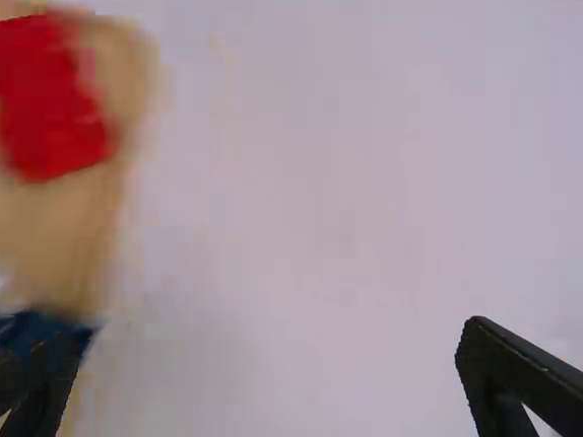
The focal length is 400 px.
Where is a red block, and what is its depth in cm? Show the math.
Pixel: (46, 102)
Endpoints: (15, 17), (62, 175)
Apparent span = √((62 − 15)² + (175 − 17)²) = 165 px
Actual span ≈ 9.8 cm
Distance = focal length × actual span ÷ apparent span = 400 × 9.8 ÷ 165 = 23.8 cm
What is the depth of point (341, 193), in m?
0.27
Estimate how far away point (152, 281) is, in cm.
22.9
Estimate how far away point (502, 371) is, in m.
0.08
